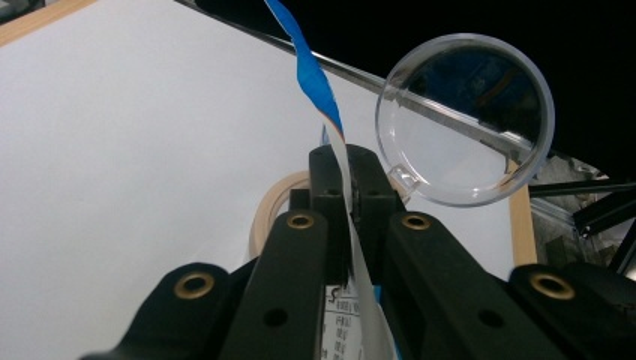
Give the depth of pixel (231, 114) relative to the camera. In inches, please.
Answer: Roughly 12.4in.
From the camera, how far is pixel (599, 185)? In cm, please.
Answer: It's roughly 111.3cm from the lens.
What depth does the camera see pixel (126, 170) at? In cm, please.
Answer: Depth: 25.3cm.
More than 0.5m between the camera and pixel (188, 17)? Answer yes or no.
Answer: No.
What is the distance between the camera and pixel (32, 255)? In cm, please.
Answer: I'd estimate 20.2cm.
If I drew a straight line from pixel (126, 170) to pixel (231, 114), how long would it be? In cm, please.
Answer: It comes to 10.6cm.
